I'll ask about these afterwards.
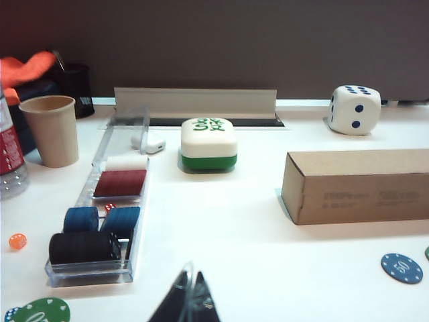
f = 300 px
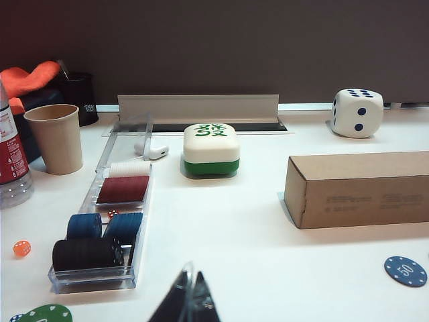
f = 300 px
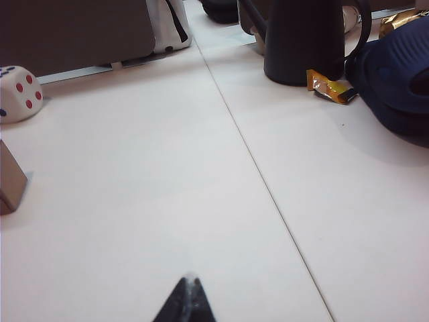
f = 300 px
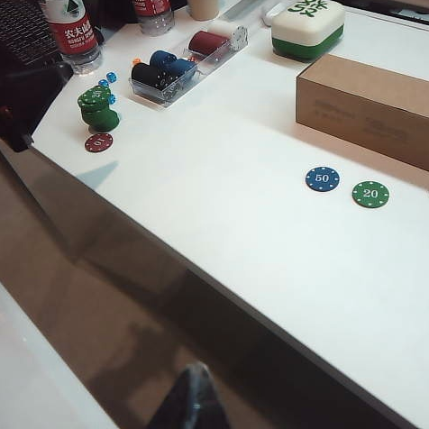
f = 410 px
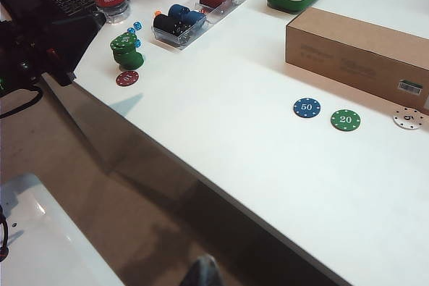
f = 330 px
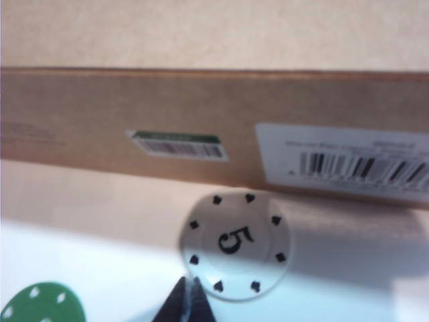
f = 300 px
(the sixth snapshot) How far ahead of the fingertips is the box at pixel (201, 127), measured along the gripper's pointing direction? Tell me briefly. 0.5 centimetres in the pointing direction.
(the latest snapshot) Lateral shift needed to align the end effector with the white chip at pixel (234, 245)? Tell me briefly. Roughly 1.4 centimetres to the right for the white chip at pixel (234, 245).
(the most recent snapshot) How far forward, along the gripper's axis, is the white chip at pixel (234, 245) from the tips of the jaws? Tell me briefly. Approx. 1.4 centimetres.
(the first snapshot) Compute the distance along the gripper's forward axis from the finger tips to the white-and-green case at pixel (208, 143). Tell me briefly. 33.5 centimetres forward.
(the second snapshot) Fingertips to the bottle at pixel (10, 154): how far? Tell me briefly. Approximately 37.9 centimetres.
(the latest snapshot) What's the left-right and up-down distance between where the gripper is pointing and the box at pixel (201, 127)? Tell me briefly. I'd say 0.5 centimetres to the right and 5.0 centimetres up.
